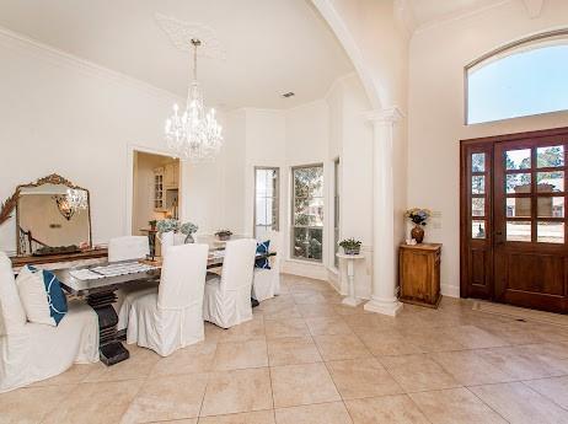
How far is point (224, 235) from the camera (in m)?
5.680
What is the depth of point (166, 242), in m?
3.124
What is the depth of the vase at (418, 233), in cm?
412.9
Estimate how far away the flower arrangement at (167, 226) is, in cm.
311.9
